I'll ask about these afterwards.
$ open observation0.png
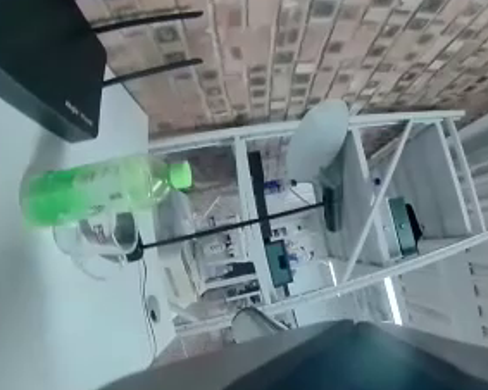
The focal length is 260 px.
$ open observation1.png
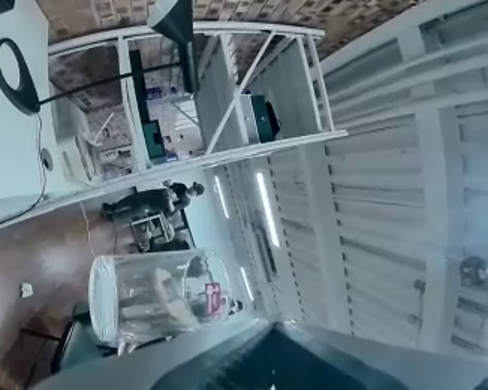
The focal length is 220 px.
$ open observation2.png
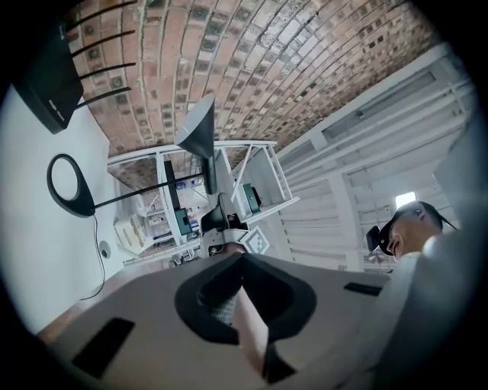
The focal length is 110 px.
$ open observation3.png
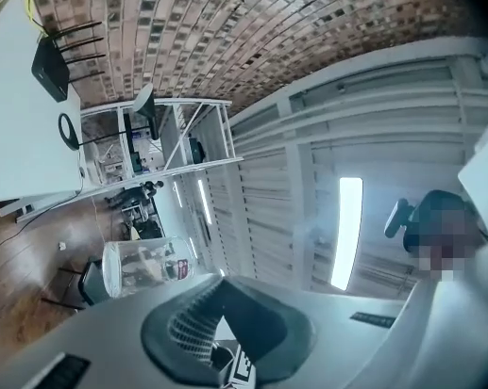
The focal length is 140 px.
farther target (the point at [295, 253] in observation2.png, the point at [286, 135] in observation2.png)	point at [295, 253] in observation2.png
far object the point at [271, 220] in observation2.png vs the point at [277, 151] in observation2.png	point at [271, 220] in observation2.png
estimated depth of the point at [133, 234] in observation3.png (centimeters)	164.5
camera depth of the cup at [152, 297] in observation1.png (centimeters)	16.5
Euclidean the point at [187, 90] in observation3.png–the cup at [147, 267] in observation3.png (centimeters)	135.6
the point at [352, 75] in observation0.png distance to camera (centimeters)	71.2
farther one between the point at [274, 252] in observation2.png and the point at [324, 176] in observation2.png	point at [274, 252] in observation2.png
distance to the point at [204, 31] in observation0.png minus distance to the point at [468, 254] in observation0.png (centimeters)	-155.7
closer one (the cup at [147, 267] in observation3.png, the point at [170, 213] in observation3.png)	cup at [147, 267] in observation3.png
